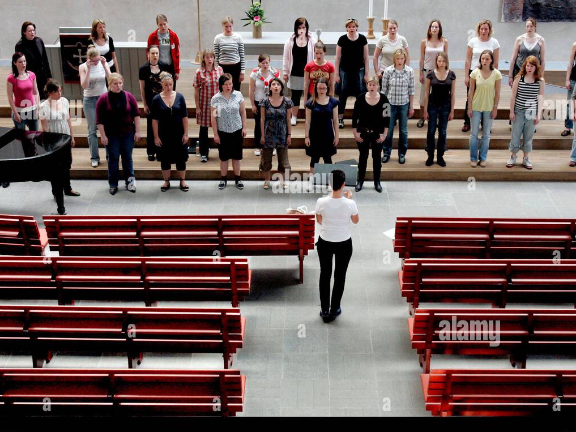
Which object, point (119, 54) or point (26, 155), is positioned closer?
point (26, 155)

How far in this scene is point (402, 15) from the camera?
1441 centimetres

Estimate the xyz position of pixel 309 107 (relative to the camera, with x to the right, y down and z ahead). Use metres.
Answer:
(0.26, -1.31, 9.32)

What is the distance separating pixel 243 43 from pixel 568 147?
498 cm

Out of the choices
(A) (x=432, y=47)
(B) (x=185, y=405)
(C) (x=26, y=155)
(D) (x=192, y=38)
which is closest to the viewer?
(B) (x=185, y=405)

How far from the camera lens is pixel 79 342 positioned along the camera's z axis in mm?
6015

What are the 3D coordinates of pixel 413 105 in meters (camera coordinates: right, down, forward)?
(1.80, -1.59, 10.97)

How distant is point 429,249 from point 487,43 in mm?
4249

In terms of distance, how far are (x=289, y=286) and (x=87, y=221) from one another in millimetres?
2065

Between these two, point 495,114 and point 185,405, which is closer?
point 185,405

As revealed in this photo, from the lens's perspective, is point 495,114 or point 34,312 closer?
point 34,312

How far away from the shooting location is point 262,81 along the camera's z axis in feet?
32.8

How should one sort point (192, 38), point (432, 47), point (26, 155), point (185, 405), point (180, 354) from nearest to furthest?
point (185, 405) → point (180, 354) → point (26, 155) → point (432, 47) → point (192, 38)

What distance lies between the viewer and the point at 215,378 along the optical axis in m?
5.30

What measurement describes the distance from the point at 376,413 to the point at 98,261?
8.99 ft

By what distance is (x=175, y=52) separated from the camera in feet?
36.1

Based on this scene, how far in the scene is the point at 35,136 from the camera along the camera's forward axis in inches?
356

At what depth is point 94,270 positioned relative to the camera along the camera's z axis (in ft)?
22.2

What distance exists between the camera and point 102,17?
47.9 ft

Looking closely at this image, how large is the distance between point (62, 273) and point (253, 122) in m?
5.56

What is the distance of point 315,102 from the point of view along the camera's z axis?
9307mm

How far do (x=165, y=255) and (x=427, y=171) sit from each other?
13.9 feet

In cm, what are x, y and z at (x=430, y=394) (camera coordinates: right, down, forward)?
(99, 124, 535)
